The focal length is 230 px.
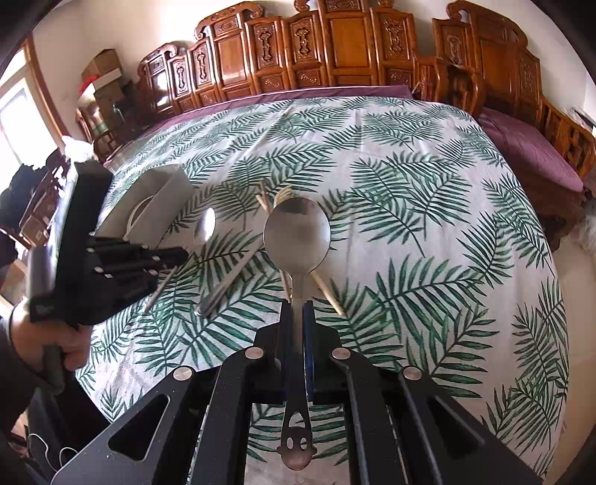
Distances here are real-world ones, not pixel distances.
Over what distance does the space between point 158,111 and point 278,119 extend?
1.640 meters

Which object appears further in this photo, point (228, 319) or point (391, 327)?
point (228, 319)

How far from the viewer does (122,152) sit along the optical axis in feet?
2.513

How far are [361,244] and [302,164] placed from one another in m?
0.173

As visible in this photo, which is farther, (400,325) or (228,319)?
(228,319)

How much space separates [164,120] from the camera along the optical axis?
4.499 ft

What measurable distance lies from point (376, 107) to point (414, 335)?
510mm

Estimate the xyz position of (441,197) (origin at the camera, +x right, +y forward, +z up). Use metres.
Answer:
(0.187, 0.247, 0.070)

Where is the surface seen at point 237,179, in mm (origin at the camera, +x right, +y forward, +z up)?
(-94, 346, 115)

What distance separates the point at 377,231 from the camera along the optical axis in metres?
0.236

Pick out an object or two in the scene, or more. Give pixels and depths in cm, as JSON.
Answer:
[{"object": "large metal spoon", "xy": [297, 233], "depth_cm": 14.4}]

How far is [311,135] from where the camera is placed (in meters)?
0.392

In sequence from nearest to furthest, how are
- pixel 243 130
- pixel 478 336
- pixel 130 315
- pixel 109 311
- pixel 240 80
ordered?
pixel 109 311
pixel 478 336
pixel 130 315
pixel 243 130
pixel 240 80

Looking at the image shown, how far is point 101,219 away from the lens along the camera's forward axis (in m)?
0.408

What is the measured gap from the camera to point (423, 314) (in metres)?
0.174

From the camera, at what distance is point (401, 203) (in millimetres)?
253

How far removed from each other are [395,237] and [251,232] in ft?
0.535

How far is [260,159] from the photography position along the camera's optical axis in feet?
1.214
